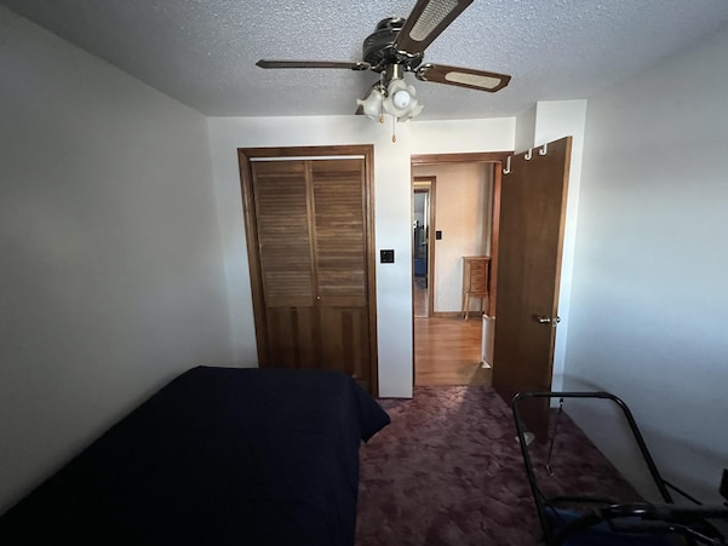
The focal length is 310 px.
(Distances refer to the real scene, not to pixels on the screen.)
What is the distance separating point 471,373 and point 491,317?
0.58 metres

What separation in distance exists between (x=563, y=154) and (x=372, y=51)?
1.22 m

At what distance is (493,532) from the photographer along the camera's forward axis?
57.9 inches

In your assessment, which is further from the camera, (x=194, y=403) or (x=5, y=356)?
(x=194, y=403)

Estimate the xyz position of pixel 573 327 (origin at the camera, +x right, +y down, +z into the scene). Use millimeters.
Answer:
(1493, 388, 2139)

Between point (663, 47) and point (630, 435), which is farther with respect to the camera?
point (630, 435)

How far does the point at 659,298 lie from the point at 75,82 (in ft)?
9.12

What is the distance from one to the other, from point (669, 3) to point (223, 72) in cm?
181

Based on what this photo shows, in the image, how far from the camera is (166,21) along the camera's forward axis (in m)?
1.13

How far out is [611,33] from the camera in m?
1.21

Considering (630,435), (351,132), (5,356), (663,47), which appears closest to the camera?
(5,356)

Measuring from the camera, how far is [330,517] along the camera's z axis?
97 centimetres

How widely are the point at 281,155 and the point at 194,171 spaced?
60cm

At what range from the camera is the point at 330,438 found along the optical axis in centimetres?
124

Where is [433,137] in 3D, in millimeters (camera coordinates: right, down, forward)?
(542, -1056, 2375)

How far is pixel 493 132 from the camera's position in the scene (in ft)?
7.72

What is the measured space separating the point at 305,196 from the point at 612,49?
1.93 metres

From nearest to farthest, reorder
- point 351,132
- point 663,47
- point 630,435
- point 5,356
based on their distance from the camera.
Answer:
point 5,356
point 663,47
point 630,435
point 351,132

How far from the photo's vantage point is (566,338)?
2211mm

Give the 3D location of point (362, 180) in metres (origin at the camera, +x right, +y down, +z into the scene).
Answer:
(0.00, -0.71, 2.35)

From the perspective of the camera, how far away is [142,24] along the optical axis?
1151mm

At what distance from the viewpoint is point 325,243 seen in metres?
2.46

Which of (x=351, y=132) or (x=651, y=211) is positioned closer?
(x=651, y=211)
